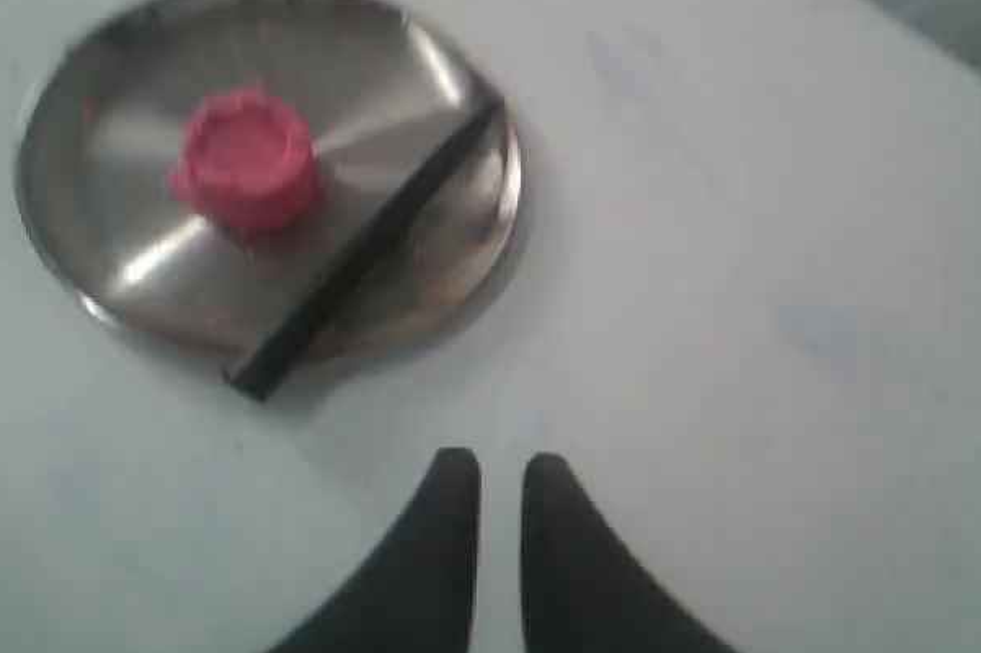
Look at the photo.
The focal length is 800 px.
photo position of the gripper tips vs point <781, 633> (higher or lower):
higher
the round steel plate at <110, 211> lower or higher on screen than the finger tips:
higher
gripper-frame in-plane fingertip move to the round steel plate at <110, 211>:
0.228 metres left; 0.032 metres down
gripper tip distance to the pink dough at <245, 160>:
0.378 metres
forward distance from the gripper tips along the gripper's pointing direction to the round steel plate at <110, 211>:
0.360 metres
